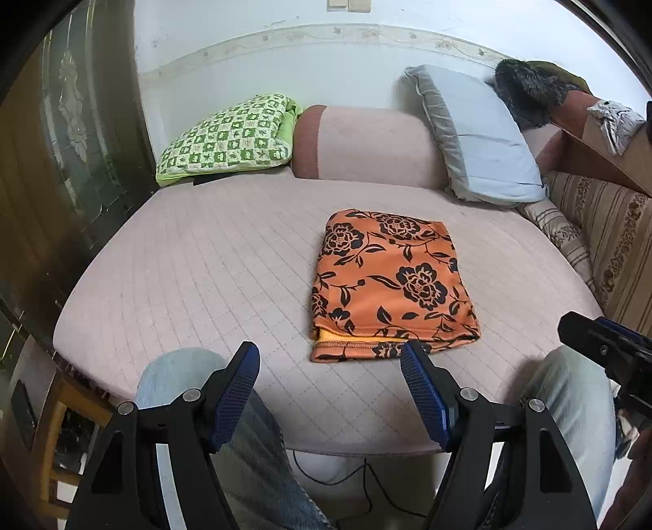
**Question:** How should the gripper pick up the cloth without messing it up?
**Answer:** Pinch all the layers together and lift gently

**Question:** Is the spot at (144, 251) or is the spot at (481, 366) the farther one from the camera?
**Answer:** The spot at (144, 251)

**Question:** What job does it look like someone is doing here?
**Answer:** Folding fabric

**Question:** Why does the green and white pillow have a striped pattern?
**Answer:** It isn't striped; the green and white pillow has a checkered pattern.

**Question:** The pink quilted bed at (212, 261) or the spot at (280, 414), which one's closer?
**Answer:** The spot at (280, 414)

